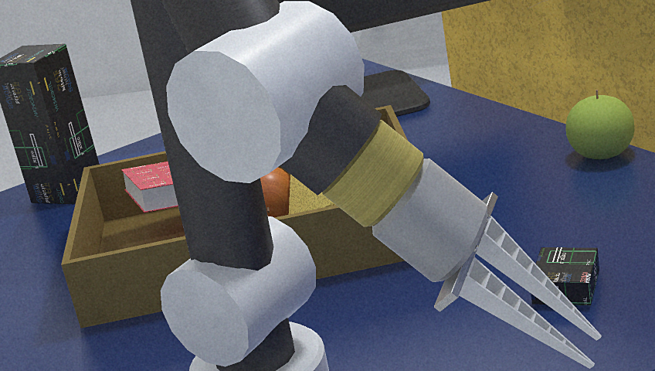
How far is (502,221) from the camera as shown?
1235 millimetres

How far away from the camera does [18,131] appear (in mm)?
1470

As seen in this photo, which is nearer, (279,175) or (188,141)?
(188,141)

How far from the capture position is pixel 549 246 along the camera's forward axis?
3.827 feet

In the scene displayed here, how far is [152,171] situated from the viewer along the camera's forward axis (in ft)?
4.250

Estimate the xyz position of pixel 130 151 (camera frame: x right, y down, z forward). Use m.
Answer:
(-0.280, -0.049, 1.632)

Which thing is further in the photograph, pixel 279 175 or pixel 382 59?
pixel 382 59

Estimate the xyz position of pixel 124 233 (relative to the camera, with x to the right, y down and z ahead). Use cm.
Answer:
(-24.2, 5.8, 137.1)

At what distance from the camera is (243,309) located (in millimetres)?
920

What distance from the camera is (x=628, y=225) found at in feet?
3.867

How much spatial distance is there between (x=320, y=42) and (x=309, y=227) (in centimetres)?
43.6

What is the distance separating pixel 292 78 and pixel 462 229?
15.2 centimetres

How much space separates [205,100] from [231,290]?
0.230 metres

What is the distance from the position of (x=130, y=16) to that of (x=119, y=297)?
11.034 ft

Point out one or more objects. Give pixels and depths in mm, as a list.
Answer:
- box (46,121): 1444 mm

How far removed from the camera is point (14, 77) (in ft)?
4.699

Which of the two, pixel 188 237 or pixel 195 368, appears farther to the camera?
pixel 195 368

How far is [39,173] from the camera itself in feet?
4.882
